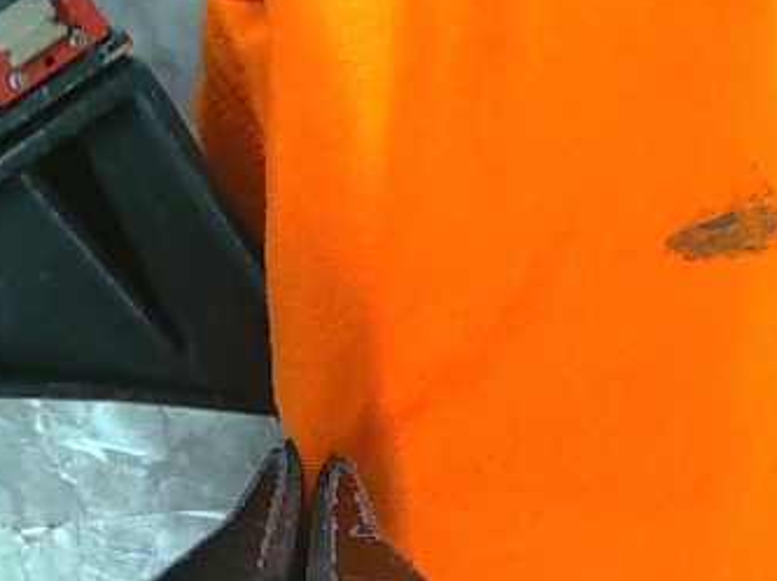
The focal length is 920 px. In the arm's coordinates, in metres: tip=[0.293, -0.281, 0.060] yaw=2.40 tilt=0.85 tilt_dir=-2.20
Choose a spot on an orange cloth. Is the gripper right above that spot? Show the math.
Orange cloth: at (535, 92)
Spot straight below the gripper: (344, 451)
Error right in the picture ≈ 0.036 m
Error up in the picture ≈ 0.070 m
Picture right, in the arm's axes = (cos(yaw), sin(yaw)) = (cos(2.40), sin(2.40)) = (-0.737, 0.675)
Picture up, in the arm's axes = (-sin(yaw), cos(yaw)) = (-0.675, -0.737)
Move = error right × picture right + error up × picture up = 0.036 × (-0.737, 0.675) + 0.070 × (-0.675, -0.737) = (-0.074, -0.027) m
Target = tip + move = (0.293, -0.281) + (-0.074, -0.027) = (0.219, -0.308) m
Distance to move = √((-0.074)² + (-0.027)²) = 0.079 m
Lined up (within 0.02 m)? 0.079 ≥ 0.02, so no
